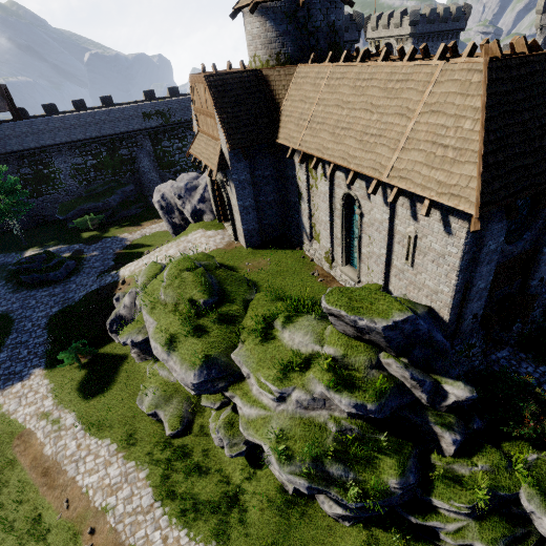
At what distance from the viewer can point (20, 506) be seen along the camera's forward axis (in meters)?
14.8

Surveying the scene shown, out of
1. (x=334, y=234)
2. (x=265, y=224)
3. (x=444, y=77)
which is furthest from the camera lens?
(x=265, y=224)

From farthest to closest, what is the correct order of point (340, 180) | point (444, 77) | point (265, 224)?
point (265, 224) > point (340, 180) > point (444, 77)

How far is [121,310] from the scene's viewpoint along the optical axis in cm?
2010

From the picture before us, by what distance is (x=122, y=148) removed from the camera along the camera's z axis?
40780 millimetres

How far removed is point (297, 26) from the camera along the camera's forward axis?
16433 millimetres

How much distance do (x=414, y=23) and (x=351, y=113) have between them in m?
45.9

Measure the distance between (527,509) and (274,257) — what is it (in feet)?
47.2

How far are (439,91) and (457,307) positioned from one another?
6.86 meters

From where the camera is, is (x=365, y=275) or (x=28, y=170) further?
(x=28, y=170)

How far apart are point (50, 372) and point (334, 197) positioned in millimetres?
18194

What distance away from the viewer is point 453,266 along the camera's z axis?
33.6ft

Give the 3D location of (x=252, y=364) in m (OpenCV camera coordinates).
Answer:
(-0.71, 3.33, 12.27)

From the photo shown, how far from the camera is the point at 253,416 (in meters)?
12.1

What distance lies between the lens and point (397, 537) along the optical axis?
10770 mm

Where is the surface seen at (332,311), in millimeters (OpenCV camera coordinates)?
(1867, 1190, 10374)

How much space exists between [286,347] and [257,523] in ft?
20.4

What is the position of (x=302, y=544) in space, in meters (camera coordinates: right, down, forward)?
(1.04, 9.20, 11.45)

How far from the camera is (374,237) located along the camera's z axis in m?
13.2

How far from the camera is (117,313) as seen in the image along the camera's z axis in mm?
20100

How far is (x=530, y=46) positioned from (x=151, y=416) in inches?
787

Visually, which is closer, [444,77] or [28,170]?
[444,77]

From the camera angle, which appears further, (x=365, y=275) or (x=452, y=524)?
(x=365, y=275)
